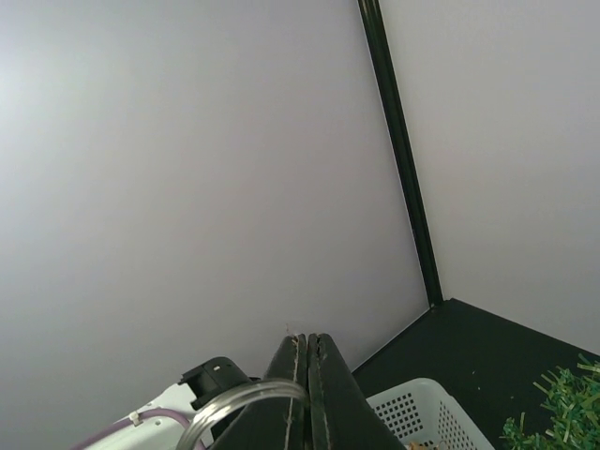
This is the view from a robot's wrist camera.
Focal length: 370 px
Judging by eye, the spot at pixel (279, 162) is 74 cm from the camera.
Taking depth into account, the spot at pixel (299, 227) and the spot at pixel (332, 285) are 17 cm apart.
Measured from the camera, the spot at pixel (547, 265) is 71 cm away.
In camera coordinates, the spot at pixel (332, 285) has a depth of 86 cm.
